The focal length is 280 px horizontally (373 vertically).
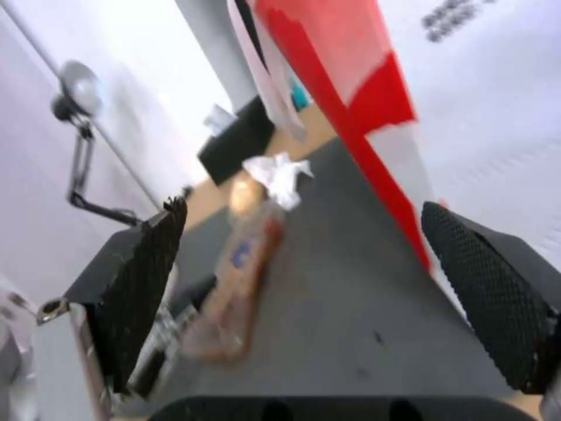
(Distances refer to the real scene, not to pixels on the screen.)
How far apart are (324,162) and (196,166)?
645 millimetres

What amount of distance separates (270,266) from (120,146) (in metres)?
0.913

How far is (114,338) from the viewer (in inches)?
3.02

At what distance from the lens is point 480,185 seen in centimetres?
16.1

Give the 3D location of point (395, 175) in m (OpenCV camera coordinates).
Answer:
(0.072, -0.016, 0.177)

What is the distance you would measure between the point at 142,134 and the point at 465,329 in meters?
1.077

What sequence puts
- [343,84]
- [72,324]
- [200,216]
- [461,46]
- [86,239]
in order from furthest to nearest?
[86,239], [200,216], [343,84], [461,46], [72,324]

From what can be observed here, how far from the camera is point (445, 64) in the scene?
0.142 metres

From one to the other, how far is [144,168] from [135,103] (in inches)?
8.27

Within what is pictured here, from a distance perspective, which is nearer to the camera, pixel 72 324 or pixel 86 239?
pixel 72 324

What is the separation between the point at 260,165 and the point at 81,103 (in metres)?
0.597

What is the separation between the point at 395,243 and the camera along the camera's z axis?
0.319 meters

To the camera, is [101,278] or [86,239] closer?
[101,278]

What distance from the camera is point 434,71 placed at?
0.145m

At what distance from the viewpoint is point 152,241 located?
10.0 centimetres

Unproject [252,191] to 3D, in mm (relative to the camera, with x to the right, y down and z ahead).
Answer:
(-57, -27, 571)

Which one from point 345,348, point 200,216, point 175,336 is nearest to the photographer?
point 345,348

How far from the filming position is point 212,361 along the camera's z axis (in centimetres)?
40.3

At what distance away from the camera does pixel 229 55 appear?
953mm

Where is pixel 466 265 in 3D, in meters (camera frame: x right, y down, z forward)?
(0.063, 0.014, 0.096)

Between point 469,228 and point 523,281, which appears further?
point 469,228

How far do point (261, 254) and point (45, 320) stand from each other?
370 mm

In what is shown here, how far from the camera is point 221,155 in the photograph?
2.706ft
